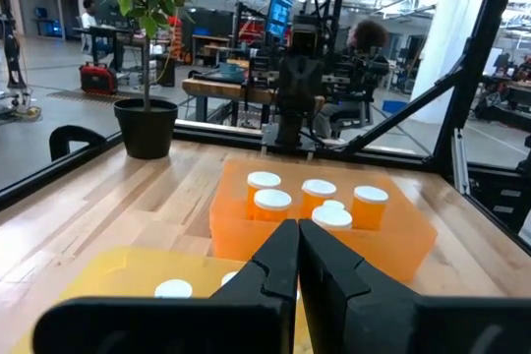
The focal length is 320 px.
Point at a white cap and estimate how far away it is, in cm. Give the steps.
Pixel: (328, 216)
Edges: (312, 217), (351, 217)
Size in pixels = 351 - 312 = 39 px
Real size ≈ 4.6 cm
Distance = focal length × real size / size in pixels = 320 × 4.6 / 39 = 37.7 cm
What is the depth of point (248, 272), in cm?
6.8
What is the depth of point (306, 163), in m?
0.72
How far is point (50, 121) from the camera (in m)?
3.41
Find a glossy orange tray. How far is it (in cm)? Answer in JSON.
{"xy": [394, 247], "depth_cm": 35.0}
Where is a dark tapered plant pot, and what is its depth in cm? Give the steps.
Pixel: (147, 127)
Edges: (120, 128), (173, 128)
Size in pixels = 173 - 120 = 53 px
Real size ≈ 9.9 cm
Distance = focal length × real size / size in pixels = 320 × 9.9 / 53 = 59.8 cm
